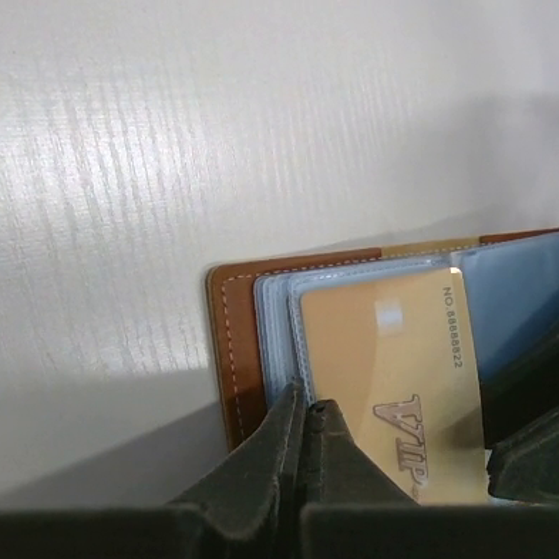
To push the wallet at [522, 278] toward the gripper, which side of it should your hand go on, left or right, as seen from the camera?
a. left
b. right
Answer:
b
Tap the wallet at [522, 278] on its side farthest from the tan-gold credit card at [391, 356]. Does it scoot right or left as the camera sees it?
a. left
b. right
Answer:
a
